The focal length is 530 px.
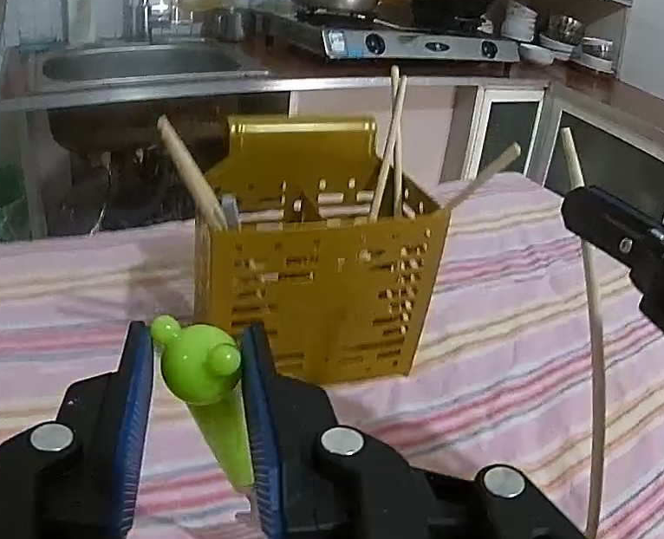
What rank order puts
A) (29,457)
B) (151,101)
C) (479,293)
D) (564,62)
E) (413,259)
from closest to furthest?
1. (29,457)
2. (413,259)
3. (479,293)
4. (151,101)
5. (564,62)

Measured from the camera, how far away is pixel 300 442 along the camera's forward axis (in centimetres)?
8.5

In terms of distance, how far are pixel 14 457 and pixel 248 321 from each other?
0.841ft

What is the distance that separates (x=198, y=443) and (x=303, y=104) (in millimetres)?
980

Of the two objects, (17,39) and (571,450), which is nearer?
(571,450)

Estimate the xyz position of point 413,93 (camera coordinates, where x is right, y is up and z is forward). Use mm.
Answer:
(231, 454, 1356)

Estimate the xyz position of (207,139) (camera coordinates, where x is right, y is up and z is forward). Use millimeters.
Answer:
(-280, 298, 1172)

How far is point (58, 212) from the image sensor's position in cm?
135.5

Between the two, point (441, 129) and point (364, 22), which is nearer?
point (364, 22)

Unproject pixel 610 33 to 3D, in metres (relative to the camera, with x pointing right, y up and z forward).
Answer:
(1.168, 0.857, 1.774)

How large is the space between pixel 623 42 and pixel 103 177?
1965mm

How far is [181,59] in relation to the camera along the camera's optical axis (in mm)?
1168

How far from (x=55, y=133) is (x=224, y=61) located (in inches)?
16.88

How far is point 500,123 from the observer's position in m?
1.517

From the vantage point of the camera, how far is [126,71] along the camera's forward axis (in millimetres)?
1026

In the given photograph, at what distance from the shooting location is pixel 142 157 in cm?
135.8

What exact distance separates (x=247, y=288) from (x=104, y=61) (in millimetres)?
1037

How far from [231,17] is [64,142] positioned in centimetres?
65.8

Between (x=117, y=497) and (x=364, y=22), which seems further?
(x=364, y=22)

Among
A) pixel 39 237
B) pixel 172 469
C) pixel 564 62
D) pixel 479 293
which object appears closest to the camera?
pixel 172 469

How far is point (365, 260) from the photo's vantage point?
32.6 centimetres

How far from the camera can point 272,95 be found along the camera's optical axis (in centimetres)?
114.5

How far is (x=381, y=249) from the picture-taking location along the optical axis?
32.6 centimetres
